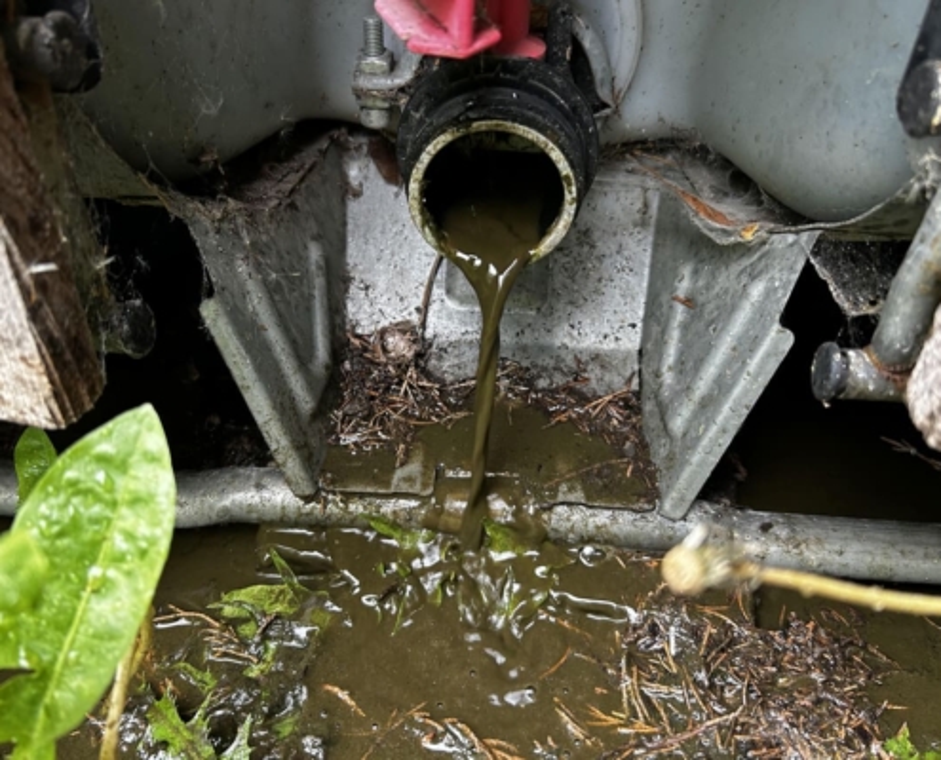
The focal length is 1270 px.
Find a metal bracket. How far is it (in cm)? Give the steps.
Pixel: (710, 344)
Opposite edges: (672, 515), (729, 246)
Size in the image = √((729 - 672)² + (515 - 246)²) = 275 px
Real size ≈ 9.6 cm
Depth = focal length · real size / size in the image = 1270 · 9.6 / 275 = 44.3 cm
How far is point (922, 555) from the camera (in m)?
0.428
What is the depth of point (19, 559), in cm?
29.2
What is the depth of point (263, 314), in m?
0.437
